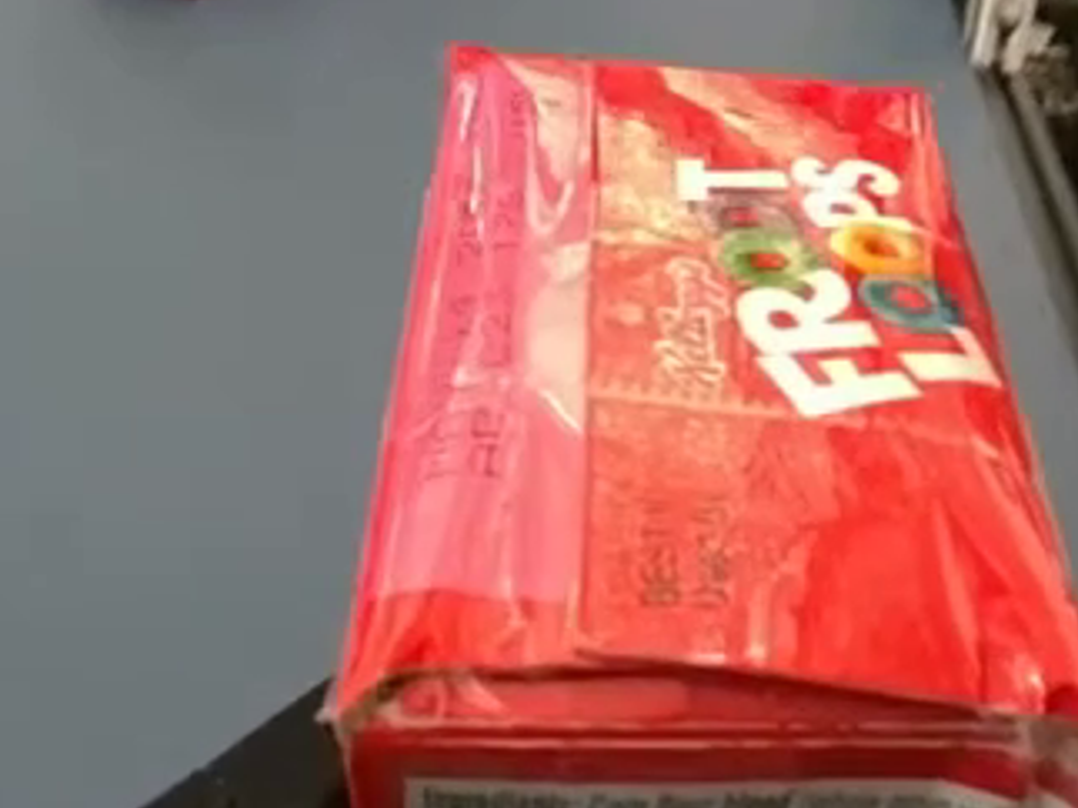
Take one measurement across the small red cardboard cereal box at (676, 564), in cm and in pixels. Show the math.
True span ≈ 4.4 cm
Edge pixels: (362, 564), (1062, 564)
Span in pixels = 1062 - 362 = 700 px
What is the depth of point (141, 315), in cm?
25.2
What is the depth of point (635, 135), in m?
0.095
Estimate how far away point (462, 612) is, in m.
0.065
